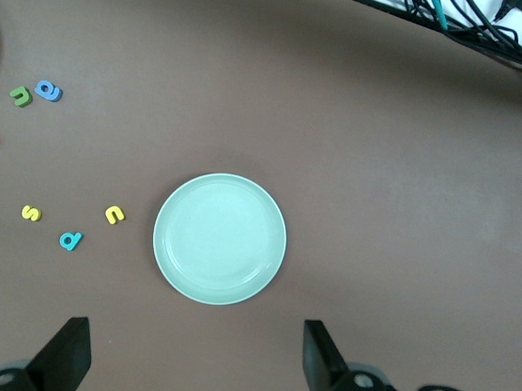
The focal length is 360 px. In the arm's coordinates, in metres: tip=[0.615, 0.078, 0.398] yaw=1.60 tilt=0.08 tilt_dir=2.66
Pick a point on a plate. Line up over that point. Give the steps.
Plate: pixel (220, 229)
Spot straight below the gripper: (204, 223)
Gap right in the picture ≈ 0.024 m
Gap up in the picture ≈ -0.009 m
Picture right, in the arm's axes = (cos(yaw), sin(yaw)) = (cos(1.60), sin(1.60)) = (-0.029, 1.000)
Picture up, in the arm's axes = (-sin(yaw), cos(yaw)) = (-1.000, -0.029)
Move = gap right · picture right + gap up · picture up = 0.024 · (-0.029, 1.000) + (-0.009) · (-1.000, -0.029) = (0.008, 0.024) m
Target = tip + move = (0.615, 0.078) + (0.008, 0.024) = (0.623, 0.102) m
Length of the move = √(0.008² + 0.024²) = 0.025 m
Lined up already (within 0.02 m)? 0.025 ≥ 0.02, so no
